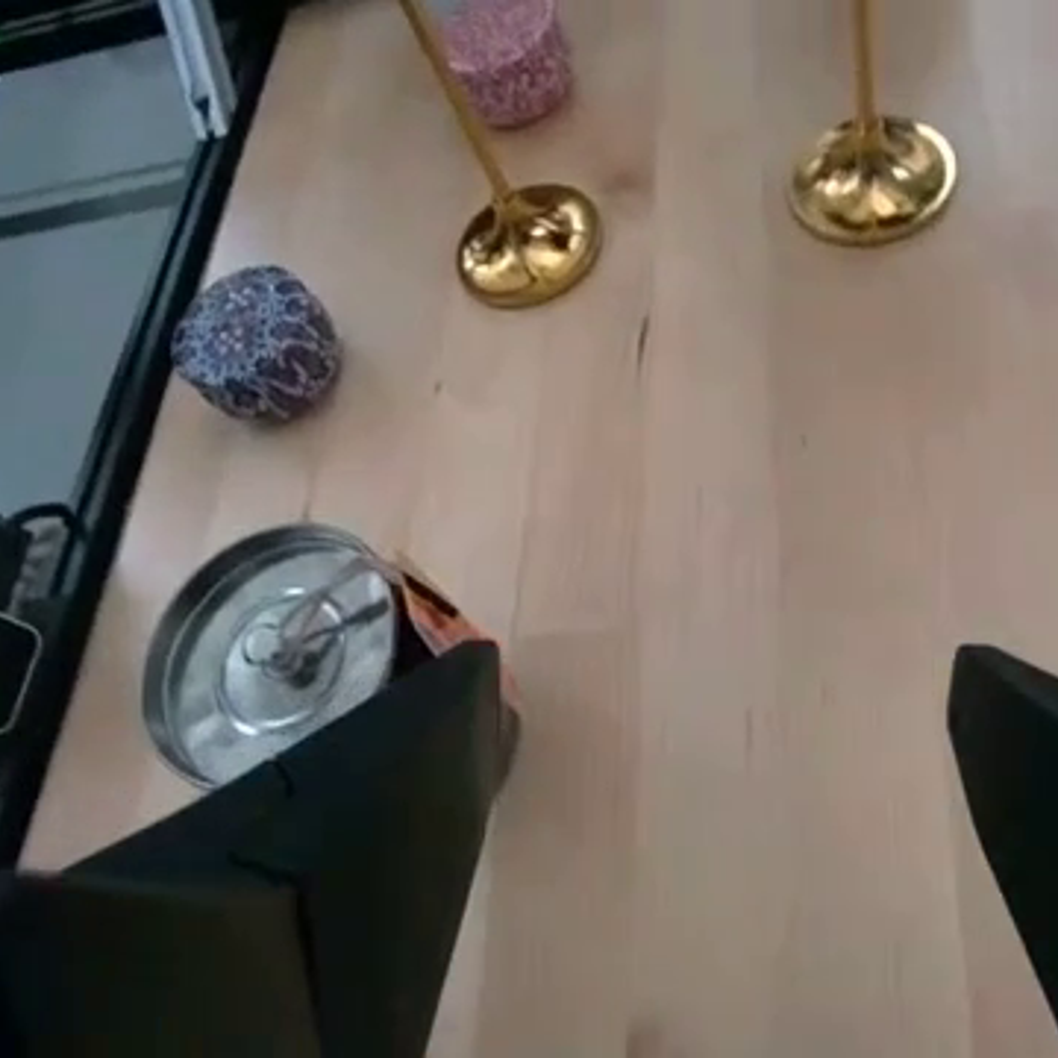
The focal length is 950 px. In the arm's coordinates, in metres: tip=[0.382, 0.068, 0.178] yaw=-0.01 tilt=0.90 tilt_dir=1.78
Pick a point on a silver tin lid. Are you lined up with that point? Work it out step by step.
Silver tin lid: pixel (274, 636)
Where the gripper would land if it went straight down: (858, 903)
Error right in the image ~ -0.138 m
Error up in the image ~ 0.059 m
Image right, in the arm's axes = (cos(yaw), sin(yaw)) = (cos(-0.01), sin(-0.01)) = (1.000, -0.010)
Image up, in the arm's axes = (-sin(yaw), cos(yaw)) = (0.010, 1.000)
Move = error right * image right + error up * image up = -0.138 * (1.000, -0.010) + 0.059 * (0.010, 1.000) = (-0.137, 0.060) m
Target = tip + move = (0.382, 0.068) + (-0.137, 0.060) = (0.245, 0.128) m
Distance to move = sqrt((-0.137)**2 + 0.060**2) = 0.150 m
Lined up (within 0.02 m)? 0.150 >= 0.02, so no
